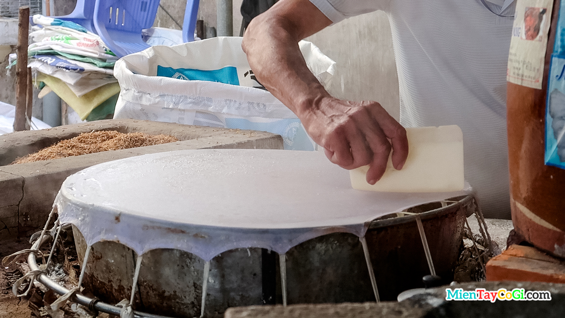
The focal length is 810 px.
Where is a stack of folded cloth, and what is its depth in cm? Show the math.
Location: (72, 66)
Endpoints: (32, 17), (113, 112)
Size in pixels = √((113 − 32)² + (112 − 17)²) = 125 px
Real size ≈ 35.5 cm
Depth = focal length × real size ÷ size in pixels = 810 × 35.5 ÷ 125 = 230.0 cm
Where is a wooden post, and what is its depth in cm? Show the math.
Location: (21, 70)
Endpoints: (18, 130), (24, 7)
Size in pixels = √((24 − 18)² + (130 − 7)²) = 123 px
Real size ≈ 33.4 cm
Depth = focal length × real size ÷ size in pixels = 810 × 33.4 ÷ 123 = 220.0 cm
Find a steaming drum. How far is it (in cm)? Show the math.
Location: (247, 231)
Endpoints: (61, 220), (459, 240)
Size in pixels = √((459 − 61)² + (240 − 220)²) = 399 px
Real size ≈ 45.8 cm
Depth = focal length × real size ÷ size in pixels = 810 × 45.8 ÷ 399 = 93.0 cm
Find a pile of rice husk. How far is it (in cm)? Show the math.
Location: (96, 145)
Endpoints: (11, 163), (175, 137)
Size in pixels = √((175 − 11)² + (163 − 137)²) = 166 px
Real size ≈ 31.2 cm
Depth = focal length × real size ÷ size in pixels = 810 × 31.2 ÷ 166 = 152.2 cm
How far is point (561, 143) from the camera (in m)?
0.788
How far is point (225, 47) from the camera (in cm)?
196.2
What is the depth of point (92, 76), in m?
2.276
